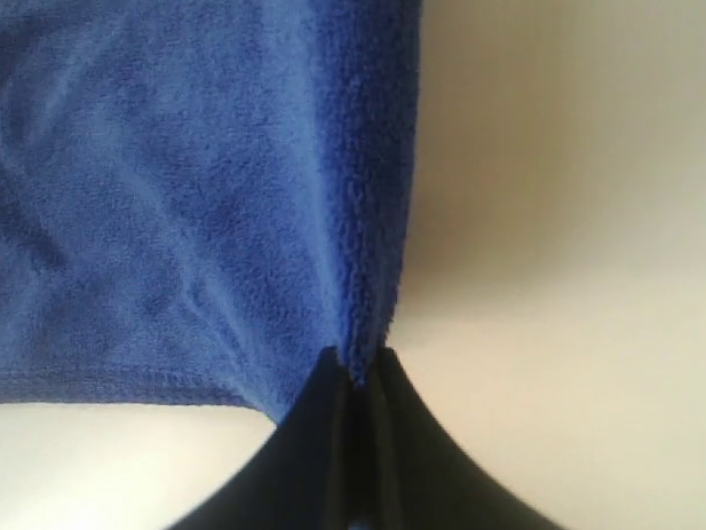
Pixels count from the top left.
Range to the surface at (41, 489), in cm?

21.1 cm

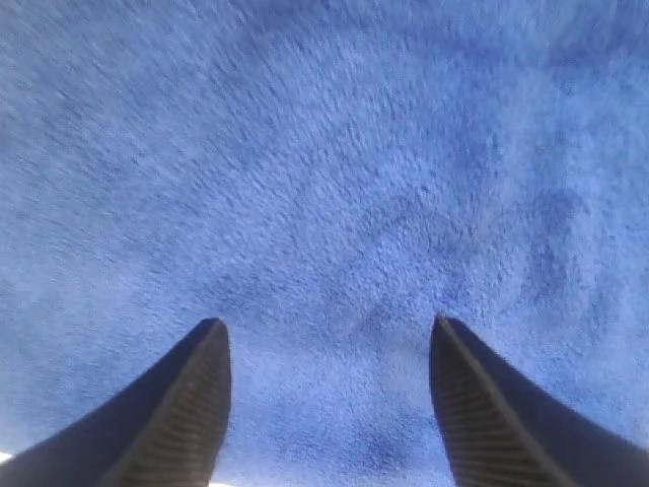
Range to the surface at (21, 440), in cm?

14.1 cm

